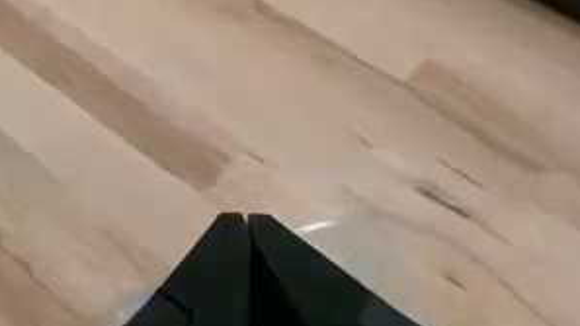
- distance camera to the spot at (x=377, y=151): 39.2 centimetres
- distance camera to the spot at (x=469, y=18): 42.2 centimetres
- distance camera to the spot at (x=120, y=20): 42.0 centimetres
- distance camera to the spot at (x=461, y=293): 36.7 centimetres
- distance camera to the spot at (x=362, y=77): 40.8 centimetres
